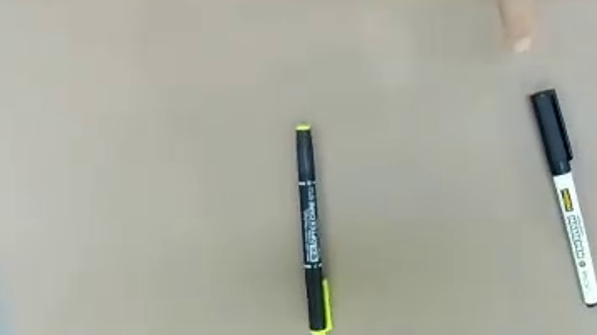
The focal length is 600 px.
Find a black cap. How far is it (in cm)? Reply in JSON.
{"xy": [546, 102], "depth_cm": 33.9}
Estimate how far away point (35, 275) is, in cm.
40.0
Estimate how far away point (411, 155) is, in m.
0.361
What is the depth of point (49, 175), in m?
0.385
